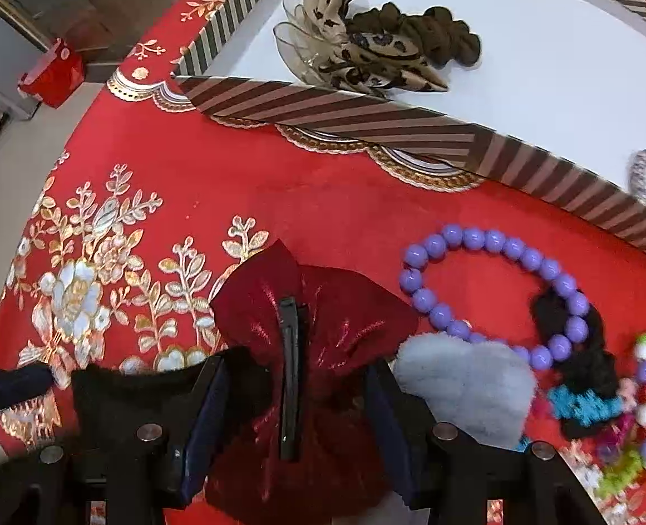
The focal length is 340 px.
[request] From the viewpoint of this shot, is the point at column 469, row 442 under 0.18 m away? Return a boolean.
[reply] true
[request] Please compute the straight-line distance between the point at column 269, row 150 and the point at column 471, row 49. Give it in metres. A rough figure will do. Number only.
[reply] 0.12
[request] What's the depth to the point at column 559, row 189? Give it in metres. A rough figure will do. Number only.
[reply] 0.11
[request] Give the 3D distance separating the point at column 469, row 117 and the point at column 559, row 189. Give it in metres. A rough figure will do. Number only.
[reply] 0.06
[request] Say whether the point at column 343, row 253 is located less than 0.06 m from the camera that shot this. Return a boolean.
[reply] false
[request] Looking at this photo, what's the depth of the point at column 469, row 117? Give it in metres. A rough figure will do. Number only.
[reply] 0.15
